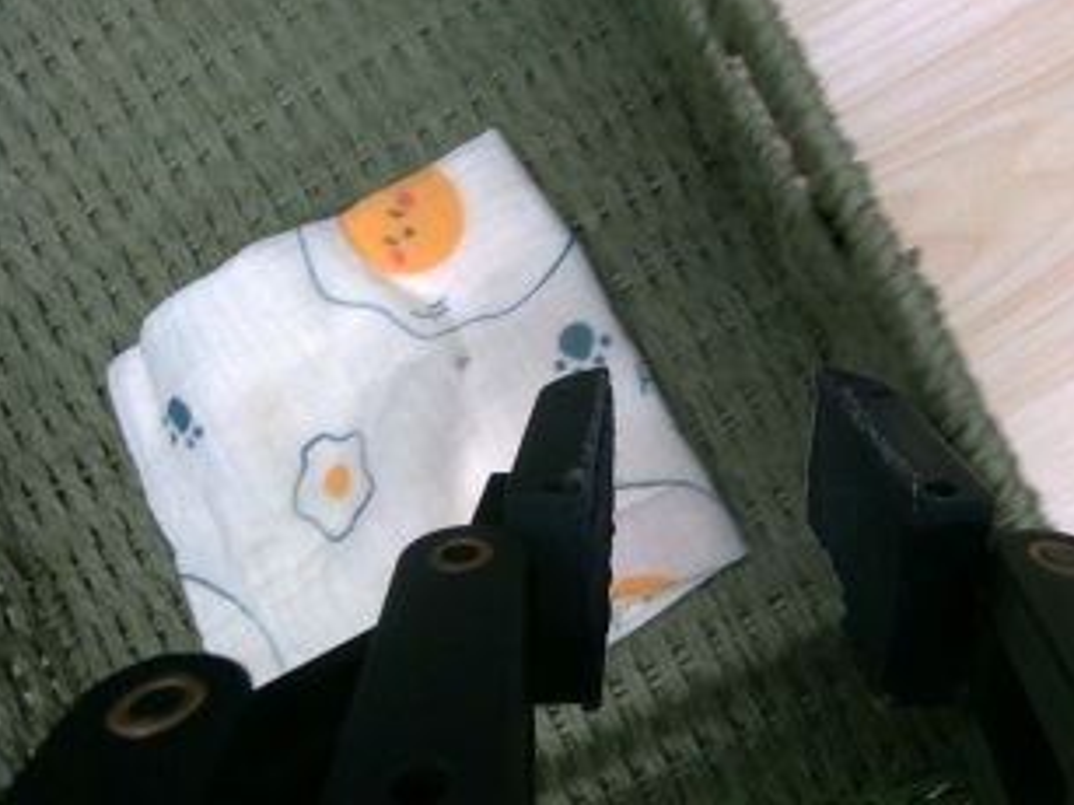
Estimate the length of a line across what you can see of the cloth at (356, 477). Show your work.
Real span ≈ 14.6 cm
Opposite edges: (178, 563), (630, 348)
Apparent span = √((630 − 178)² + (563 − 348)²) = 501 px
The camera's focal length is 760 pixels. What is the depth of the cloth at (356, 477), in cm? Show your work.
Distance = focal length × real span / apparent span = 760 × 14.6 / 501 = 22.1 cm
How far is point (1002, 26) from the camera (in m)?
0.220
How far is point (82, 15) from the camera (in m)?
0.242
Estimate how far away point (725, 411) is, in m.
0.224
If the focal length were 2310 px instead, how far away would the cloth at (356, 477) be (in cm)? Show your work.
Distance = focal length × real span / apparent span = 2310 × 14.6 / 501 = 67.3 cm
